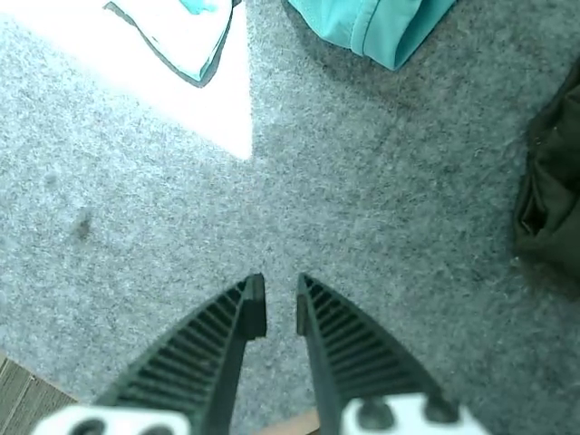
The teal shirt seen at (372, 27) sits 8.0 inches from the camera.
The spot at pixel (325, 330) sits 4.3 inches from the camera.
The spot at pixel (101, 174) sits 10.2 inches from the camera.
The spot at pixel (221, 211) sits 10.0 inches from the camera.
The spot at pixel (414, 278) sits 9.6 inches from the camera.
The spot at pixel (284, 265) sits 9.9 inches from the camera.
